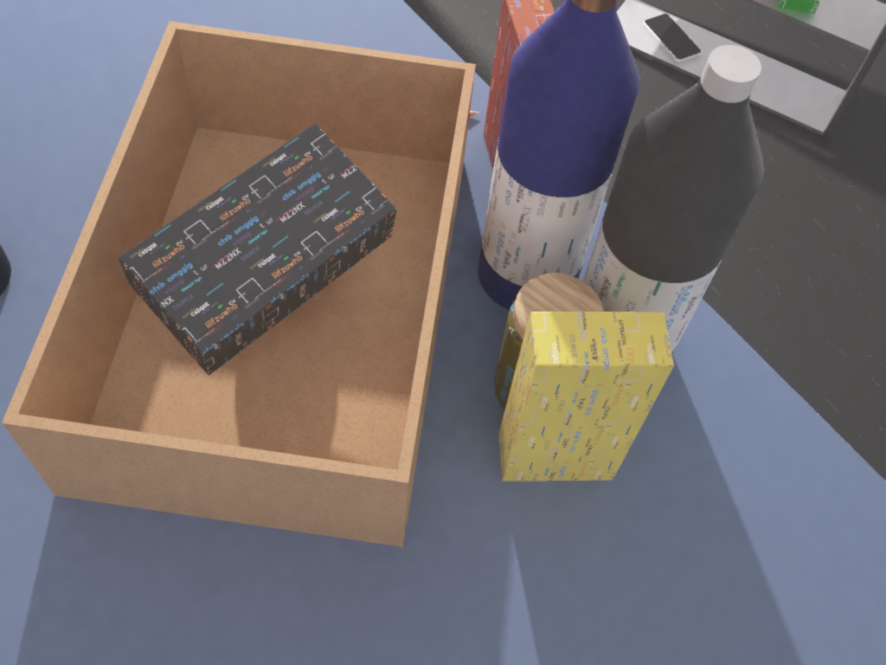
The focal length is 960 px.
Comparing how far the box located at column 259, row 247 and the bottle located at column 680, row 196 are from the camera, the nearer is the bottle.
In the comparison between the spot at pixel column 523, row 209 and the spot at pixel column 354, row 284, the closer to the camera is the spot at pixel column 523, row 209.
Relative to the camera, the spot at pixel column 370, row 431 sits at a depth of 75.2 centimetres.
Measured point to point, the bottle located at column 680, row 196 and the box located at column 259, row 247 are 29.4 centimetres apart.
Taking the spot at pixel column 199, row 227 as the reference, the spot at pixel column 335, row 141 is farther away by 21.1 centimetres.
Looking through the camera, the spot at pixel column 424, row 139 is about 88.0 centimetres away.
